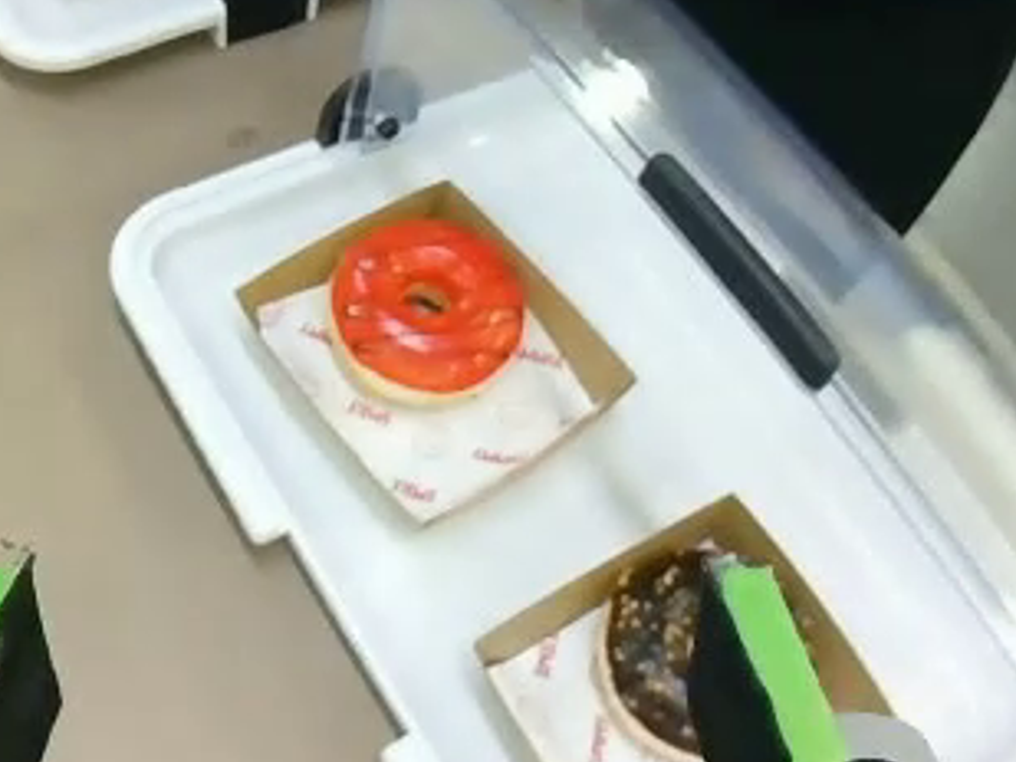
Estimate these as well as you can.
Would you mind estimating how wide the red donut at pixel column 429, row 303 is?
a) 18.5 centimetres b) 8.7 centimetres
b) 8.7 centimetres
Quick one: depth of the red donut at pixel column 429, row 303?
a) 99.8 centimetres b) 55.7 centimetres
b) 55.7 centimetres
